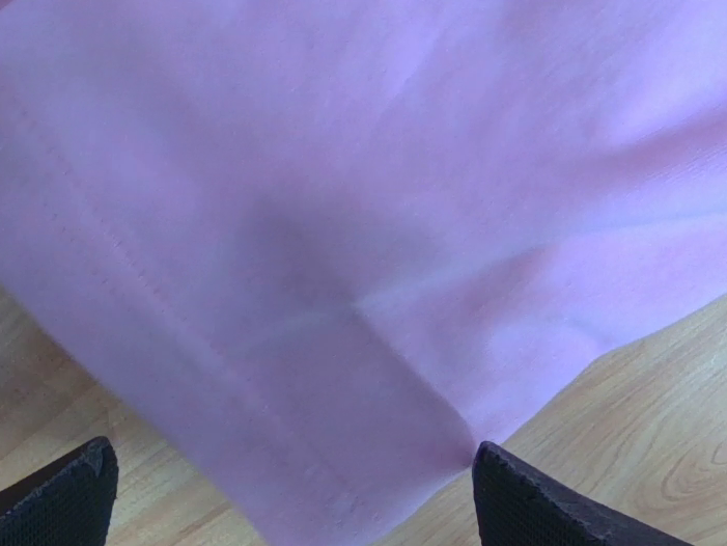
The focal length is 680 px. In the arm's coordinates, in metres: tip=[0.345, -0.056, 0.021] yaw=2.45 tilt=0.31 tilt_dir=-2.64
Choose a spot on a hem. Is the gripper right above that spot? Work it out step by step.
Hem: at (215, 382)
Spot straight below the gripper: (288, 433)
Offset right in the image ≈ -0.016 m
Offset up in the image ≈ 0.015 m
Image right, in the arm's axes = (cos(yaw), sin(yaw)) = (cos(2.45), sin(2.45)) = (-0.770, 0.638)
Image up, in the arm's axes = (-sin(yaw), cos(yaw)) = (-0.638, -0.770)
Move = offset right × image right + offset up × image up = -0.016 × (-0.770, 0.638) + 0.015 × (-0.638, -0.770) = (0.003, -0.022) m
New position = tip + move = (0.345, -0.056) + (0.003, -0.022) = (0.348, -0.078) m
Distance to move = √(0.003² + (-0.022)²) = 0.022 m
Lined up (within 0.02 m)? 0.022 ≥ 0.02, so no
